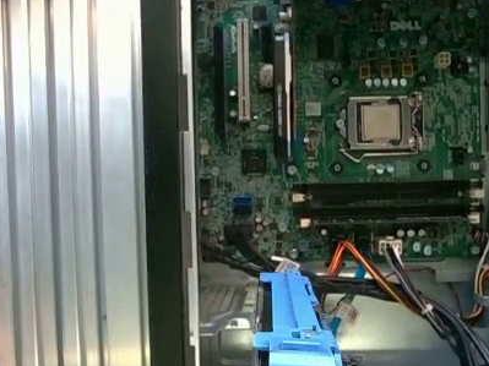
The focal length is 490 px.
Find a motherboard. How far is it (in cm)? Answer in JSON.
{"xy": [341, 110], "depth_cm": 41.5}
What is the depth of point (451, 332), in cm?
35.9
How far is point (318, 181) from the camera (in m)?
0.42
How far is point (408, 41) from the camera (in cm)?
41.3
